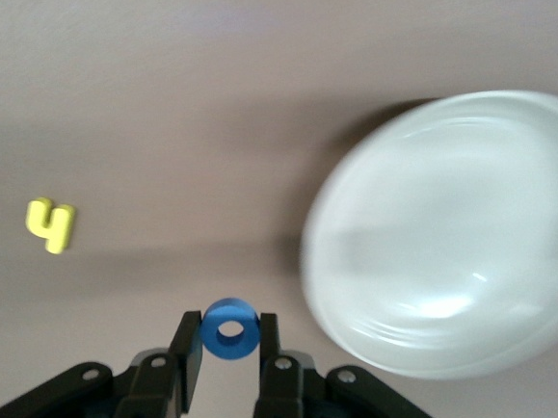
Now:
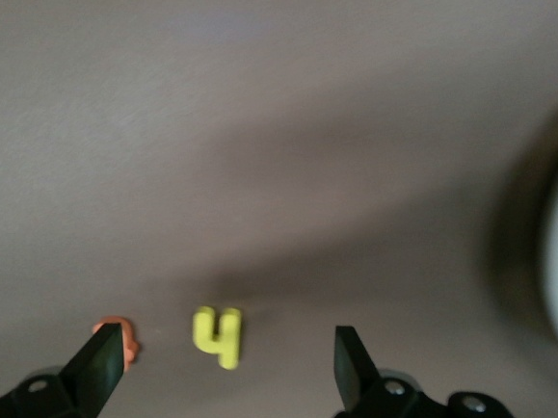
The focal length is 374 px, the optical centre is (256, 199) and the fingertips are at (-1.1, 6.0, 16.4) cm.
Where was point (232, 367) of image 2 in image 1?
[57, 252]
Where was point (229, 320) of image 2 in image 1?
[62, 214]
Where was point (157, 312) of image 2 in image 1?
[0, 191]
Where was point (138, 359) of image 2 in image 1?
out of view
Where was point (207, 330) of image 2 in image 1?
[40, 217]
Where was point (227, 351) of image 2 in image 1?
[55, 238]
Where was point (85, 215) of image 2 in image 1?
out of view
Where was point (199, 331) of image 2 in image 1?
[33, 217]
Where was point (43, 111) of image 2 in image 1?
out of view
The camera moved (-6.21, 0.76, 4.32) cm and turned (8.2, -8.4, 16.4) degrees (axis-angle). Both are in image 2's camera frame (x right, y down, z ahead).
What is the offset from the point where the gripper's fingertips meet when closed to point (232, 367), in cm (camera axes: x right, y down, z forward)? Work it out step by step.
Match in image 1: (57, 252)
Lens distortion: small
Corrected for the turn = (57, 252) rotated by (-8.2, 8.4, -16.4) degrees = (145, 349)
Disparity in x = 145 - 232 = -87 px
Pixels from centre = 145 - 256 = -111 px
Depth = (focal length · move right - pixels from centre · move ahead) / disparity = (374 · (-6.21) - (-111) · 4.32) / (-87) = (-2322.54 - (-479.52)) / (-87) = -1843.02 / (-87) = 21.2 cm
Right of the camera = (x - centre x) · depth / focal length = (232 - 256) · 21.2 / 374 = -1.4 cm
Down from the camera = (y - centre y) · depth / focal length = (367 - 199) · 21.2 / 374 = 9.5 cm
Offset = (right, down, depth) - fingertips = (-1.4, 9.5, 21.2) - (-1.1, 6.0, 16.4) = (-0.3, 3.5, 4.8) cm
Would the fingertips close on that exact spot? no
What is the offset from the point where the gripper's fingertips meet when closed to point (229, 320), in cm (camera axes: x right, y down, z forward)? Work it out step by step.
Match in image 1: (62, 214)
Lens distortion: small
Corrected for the turn = (62, 214) rotated by (-8.2, 8.4, -16.4) degrees = (141, 310)
Disparity in x = 141 - 229 = -88 px
Pixels from centre = 141 - 256 = -115 px
Depth = (focal length · move right - pixels from centre · move ahead) / disparity = (374 · (-6.21) - (-115) · 4.32) / (-88) = (-2322.54 - (-496.8)) / (-88) = -1825.74 / (-88) = 20.7 cm
Right of the camera = (x - centre x) · depth / focal length = (229 - 256) · 20.7 / 374 = -1.5 cm
Down from the camera = (y - centre y) · depth / focal length = (320 - 199) · 20.7 / 374 = 6.7 cm
Offset = (right, down, depth) - fingertips = (-1.5, 6.7, 20.7) - (-1.1, 6.0, 16.4) = (-0.4, 0.7, 4.3) cm
Would the fingertips close on that exact spot? no
